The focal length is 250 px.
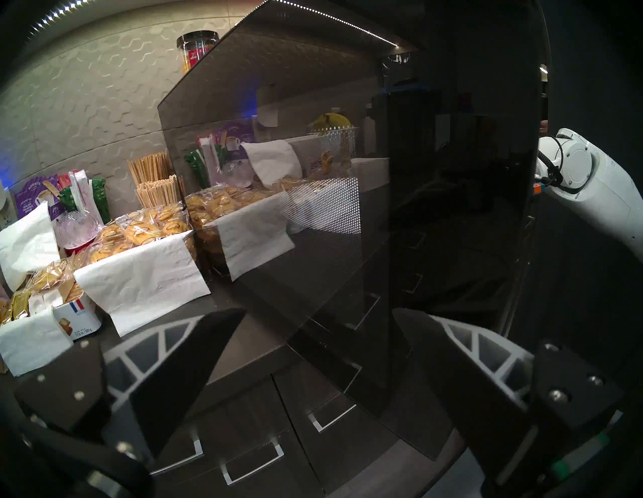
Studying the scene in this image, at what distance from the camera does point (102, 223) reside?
1.726ft

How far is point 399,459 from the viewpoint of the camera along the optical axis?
0.77 m

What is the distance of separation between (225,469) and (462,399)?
46.0 centimetres

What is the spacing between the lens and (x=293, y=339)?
302mm

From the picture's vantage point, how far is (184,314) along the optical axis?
1.206 feet

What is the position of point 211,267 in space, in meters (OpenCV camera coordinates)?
(-0.198, 0.037, 0.440)

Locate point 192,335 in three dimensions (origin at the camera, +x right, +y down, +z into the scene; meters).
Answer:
(-0.044, 0.030, 0.081)

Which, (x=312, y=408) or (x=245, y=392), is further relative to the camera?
(x=312, y=408)

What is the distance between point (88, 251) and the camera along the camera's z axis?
0.38 meters

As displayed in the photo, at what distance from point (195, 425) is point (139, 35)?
0.87 m

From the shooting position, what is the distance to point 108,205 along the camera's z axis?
1.920 ft

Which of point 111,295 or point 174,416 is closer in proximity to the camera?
point 174,416

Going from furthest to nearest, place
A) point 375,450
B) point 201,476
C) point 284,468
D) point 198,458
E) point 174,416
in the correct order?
point 375,450 > point 284,468 > point 201,476 > point 198,458 > point 174,416

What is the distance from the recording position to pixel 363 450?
2.058ft

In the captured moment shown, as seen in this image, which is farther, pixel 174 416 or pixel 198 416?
pixel 198 416

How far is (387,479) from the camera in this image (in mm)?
709

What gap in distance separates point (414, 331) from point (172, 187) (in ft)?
1.95

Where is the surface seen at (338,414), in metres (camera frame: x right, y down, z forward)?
(0.038, 0.326, 0.450)

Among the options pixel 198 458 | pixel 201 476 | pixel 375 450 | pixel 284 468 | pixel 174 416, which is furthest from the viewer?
pixel 375 450

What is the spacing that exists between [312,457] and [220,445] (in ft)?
0.84

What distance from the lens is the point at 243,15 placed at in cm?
60.6

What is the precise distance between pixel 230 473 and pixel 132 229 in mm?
451

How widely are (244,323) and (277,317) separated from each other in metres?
0.05
